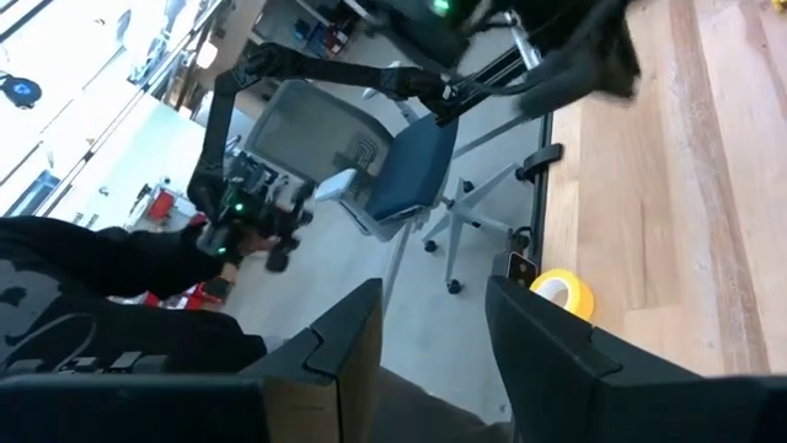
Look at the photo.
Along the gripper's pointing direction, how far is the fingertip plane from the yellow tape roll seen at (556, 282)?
roughly 26cm
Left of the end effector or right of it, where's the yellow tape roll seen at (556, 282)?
right
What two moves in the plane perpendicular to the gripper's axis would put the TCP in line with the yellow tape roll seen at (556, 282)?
right: 15cm, down: 14cm
